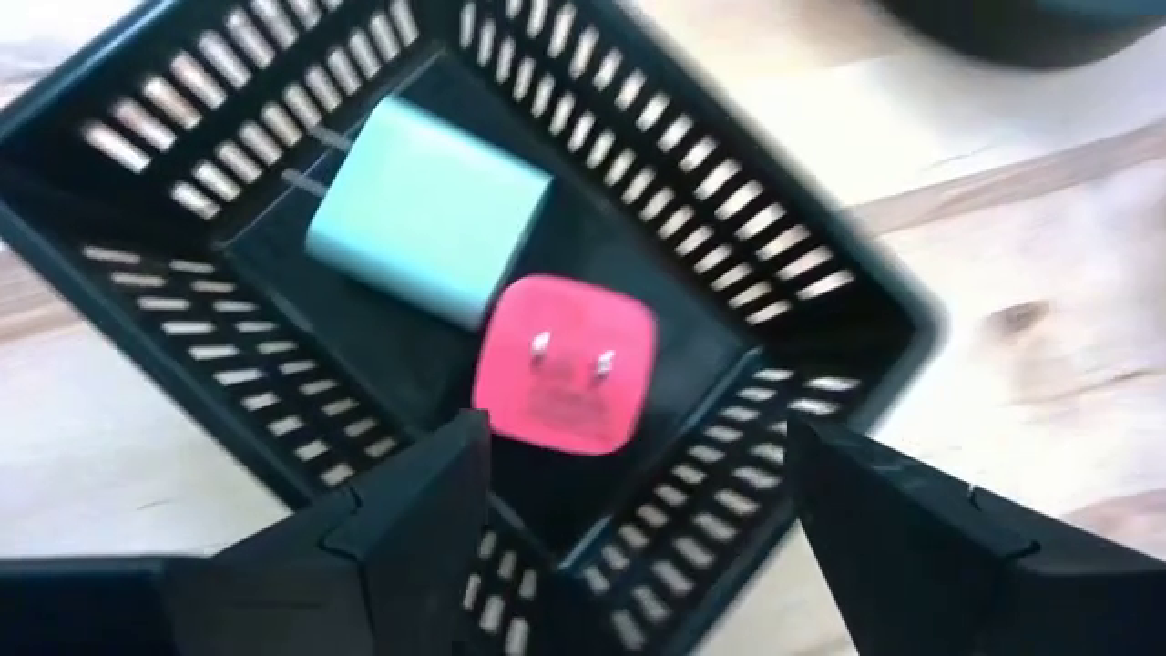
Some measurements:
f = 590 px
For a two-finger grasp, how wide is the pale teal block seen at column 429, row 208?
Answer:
4.8 cm
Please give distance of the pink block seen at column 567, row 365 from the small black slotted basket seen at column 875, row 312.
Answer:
6.8 cm
